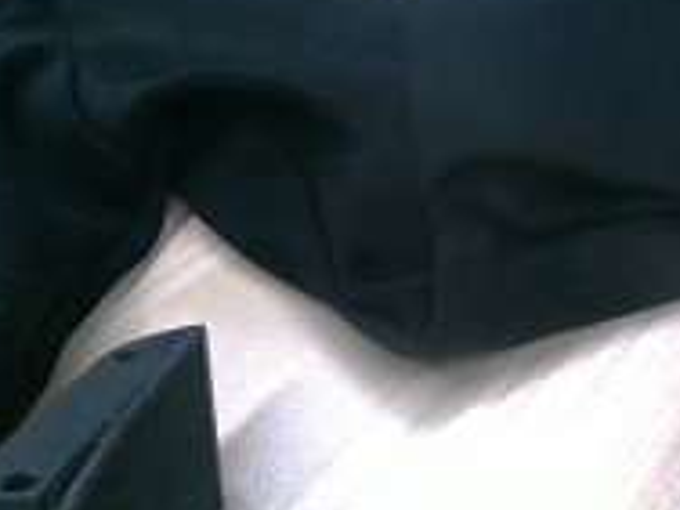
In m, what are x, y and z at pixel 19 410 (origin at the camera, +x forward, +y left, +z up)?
(0.106, 0.041, -0.021)

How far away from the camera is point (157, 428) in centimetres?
7.9

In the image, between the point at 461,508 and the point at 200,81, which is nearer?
the point at 461,508

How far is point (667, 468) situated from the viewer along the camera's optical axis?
9.8 centimetres

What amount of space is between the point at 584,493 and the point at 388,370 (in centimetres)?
3.2

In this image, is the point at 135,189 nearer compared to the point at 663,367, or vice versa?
the point at 663,367

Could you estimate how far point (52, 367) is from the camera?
4.47 inches

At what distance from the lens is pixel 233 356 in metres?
0.117

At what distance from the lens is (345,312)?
0.371ft

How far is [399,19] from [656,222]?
7.7cm

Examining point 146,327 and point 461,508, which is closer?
point 461,508

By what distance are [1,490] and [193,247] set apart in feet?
0.229

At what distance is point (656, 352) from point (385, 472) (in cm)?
4.3

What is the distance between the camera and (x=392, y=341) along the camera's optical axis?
0.107 meters

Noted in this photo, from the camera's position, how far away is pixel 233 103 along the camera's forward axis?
12.6cm

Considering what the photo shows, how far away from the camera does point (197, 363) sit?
8.9 cm

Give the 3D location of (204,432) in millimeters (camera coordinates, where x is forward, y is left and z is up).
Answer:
(89, 15, -20)

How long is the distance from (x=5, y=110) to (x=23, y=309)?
38mm

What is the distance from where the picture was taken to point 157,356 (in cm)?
8.5

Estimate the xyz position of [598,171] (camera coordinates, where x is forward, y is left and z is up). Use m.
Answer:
(0.100, -0.034, 0.011)
